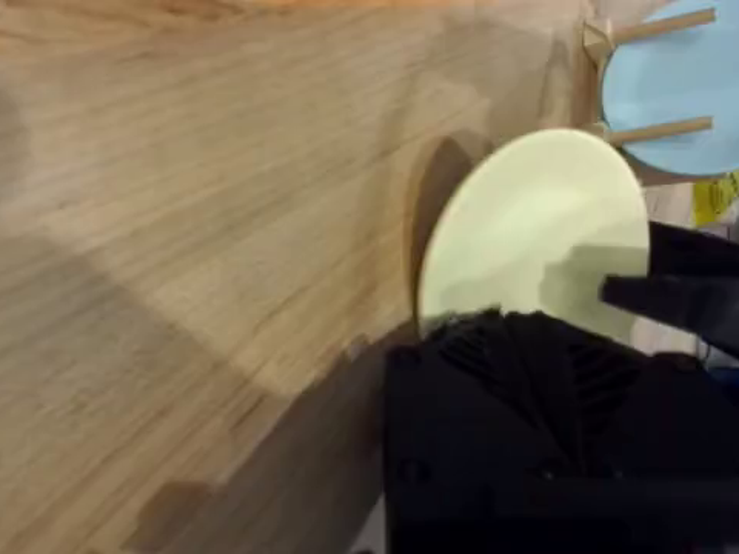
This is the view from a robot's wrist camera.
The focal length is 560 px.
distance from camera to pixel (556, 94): 315 mm.
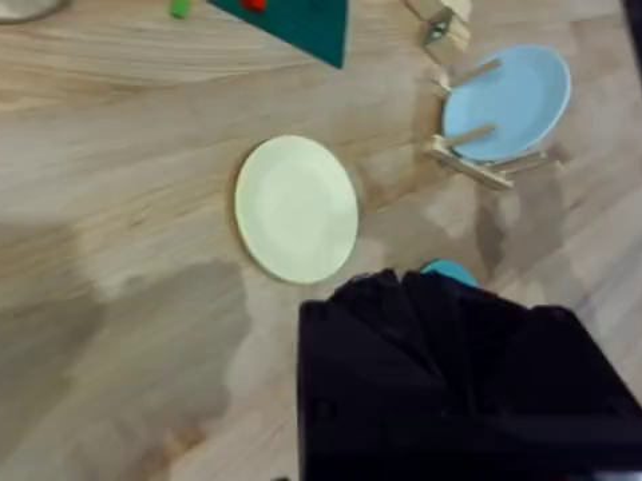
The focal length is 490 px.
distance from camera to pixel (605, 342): 674 mm.
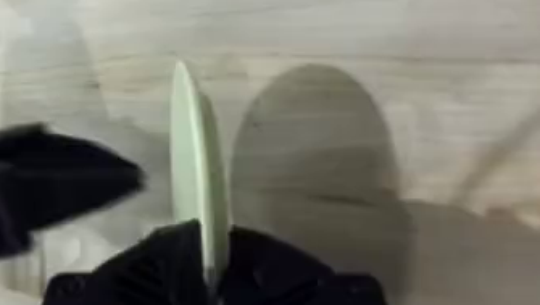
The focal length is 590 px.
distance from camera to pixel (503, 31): 252 mm.
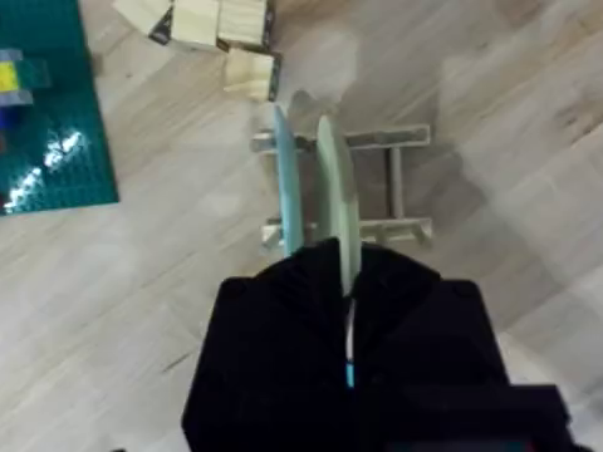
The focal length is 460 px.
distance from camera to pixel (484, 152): 329 mm.
